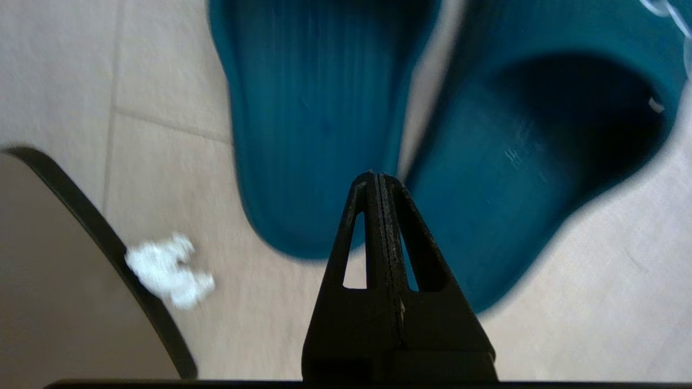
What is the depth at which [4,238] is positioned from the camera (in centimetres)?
24.3

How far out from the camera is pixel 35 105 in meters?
0.26

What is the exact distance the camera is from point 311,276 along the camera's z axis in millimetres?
293

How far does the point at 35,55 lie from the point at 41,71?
0.40 inches

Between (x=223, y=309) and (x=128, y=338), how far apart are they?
0.243 ft

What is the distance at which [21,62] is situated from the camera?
25.1 centimetres

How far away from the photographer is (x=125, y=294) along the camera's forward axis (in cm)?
27.8

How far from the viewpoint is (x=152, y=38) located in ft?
0.80

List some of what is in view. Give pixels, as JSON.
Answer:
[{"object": "white paper scrap", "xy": [168, 269]}]

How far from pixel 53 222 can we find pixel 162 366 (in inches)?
5.59

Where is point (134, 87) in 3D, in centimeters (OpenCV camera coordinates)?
(-15.5, -8.2, 25.5)

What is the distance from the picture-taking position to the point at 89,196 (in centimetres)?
27.9

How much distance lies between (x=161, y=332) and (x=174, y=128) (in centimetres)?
16.9

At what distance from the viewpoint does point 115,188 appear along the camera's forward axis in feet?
0.91

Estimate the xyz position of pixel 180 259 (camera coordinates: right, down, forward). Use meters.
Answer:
(-0.139, 0.051, 0.292)
